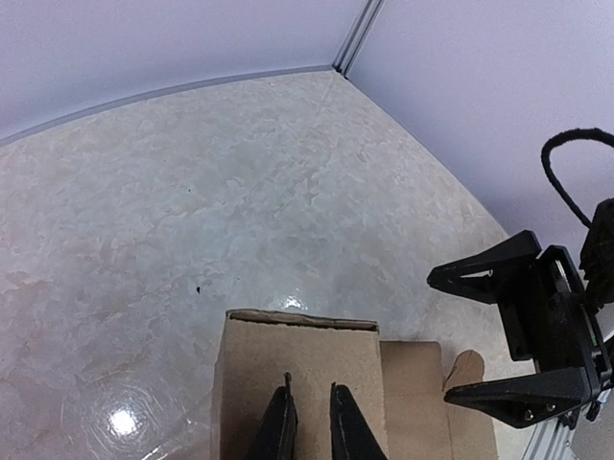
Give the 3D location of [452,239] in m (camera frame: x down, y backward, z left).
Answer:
(0.013, -0.480, -0.217)

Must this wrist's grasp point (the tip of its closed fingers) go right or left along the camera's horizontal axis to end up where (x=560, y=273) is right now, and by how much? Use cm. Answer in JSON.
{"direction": "right", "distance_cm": 15.9}

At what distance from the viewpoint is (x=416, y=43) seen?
1.991 feet

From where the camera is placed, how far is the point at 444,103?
24.62 inches

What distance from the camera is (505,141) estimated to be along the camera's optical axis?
0.56m

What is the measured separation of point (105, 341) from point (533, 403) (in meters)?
0.31

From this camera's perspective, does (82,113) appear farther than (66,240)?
Yes

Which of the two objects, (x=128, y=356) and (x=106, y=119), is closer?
(x=128, y=356)

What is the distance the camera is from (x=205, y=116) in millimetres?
450

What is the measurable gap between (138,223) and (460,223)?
1.524ft

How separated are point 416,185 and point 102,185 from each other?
0.45m

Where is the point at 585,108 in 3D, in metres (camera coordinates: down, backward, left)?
(-0.211, -0.421, -0.480)

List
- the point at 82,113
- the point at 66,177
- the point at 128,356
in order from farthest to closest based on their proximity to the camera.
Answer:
the point at 82,113, the point at 66,177, the point at 128,356

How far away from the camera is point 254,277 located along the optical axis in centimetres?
33.3

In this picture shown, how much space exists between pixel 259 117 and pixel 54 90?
309 millimetres

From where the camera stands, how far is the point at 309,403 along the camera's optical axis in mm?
103

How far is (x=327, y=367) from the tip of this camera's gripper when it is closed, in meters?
0.02

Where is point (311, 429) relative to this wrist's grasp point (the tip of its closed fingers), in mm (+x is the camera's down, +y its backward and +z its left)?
(14, -4, 0)

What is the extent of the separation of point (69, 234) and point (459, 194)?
0.59 meters

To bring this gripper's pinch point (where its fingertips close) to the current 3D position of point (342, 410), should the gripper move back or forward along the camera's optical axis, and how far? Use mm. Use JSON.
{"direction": "back", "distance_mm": 18}

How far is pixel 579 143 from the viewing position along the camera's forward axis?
453 mm

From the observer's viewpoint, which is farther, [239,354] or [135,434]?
[135,434]

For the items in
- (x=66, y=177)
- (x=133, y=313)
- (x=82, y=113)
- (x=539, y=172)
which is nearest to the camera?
(x=133, y=313)

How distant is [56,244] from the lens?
0.27 meters

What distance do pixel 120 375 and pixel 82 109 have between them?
379 mm

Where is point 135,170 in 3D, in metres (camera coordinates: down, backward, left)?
(-0.070, -0.355, 0.200)

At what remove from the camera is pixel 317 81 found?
2.046ft
